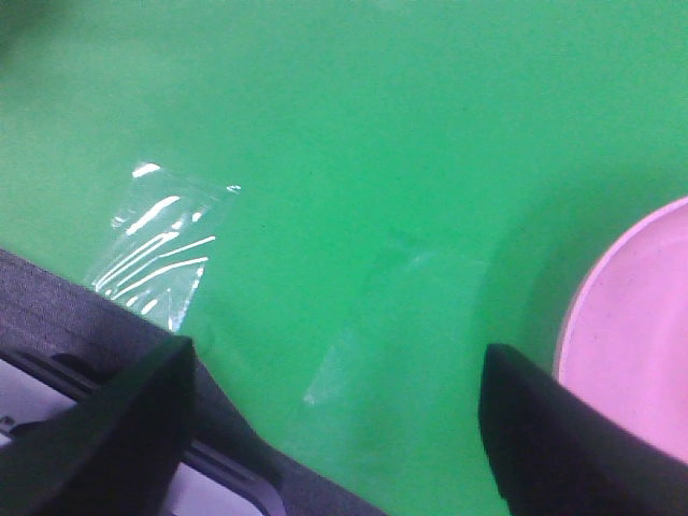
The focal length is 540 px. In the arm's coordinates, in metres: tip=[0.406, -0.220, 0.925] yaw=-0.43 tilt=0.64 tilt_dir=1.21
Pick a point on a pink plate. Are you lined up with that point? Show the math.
Pink plate: pixel (633, 334)
Where the gripper would land if it went straight down: (351, 384)
Offset right in the image ≈ 0.143 m
Offset up in the image ≈ 0.026 m
Image right, in the arm's axes = (cos(yaw), sin(yaw)) = (cos(-0.43), sin(-0.43)) = (0.909, -0.417)
Image up, in the arm's axes = (-sin(yaw), cos(yaw)) = (0.417, 0.909)
Move = offset right · image right + offset up · image up = 0.143 · (0.909, -0.417) + 0.026 · (0.417, 0.909) = (0.141, -0.036) m
Goal = tip + move = (0.406, -0.220) + (0.141, -0.036) = (0.547, -0.256) m
Length of the move = √(0.141² + (-0.036)²) = 0.146 m
Lined up (within 0.02 m)? 0.146 ≥ 0.02, so no
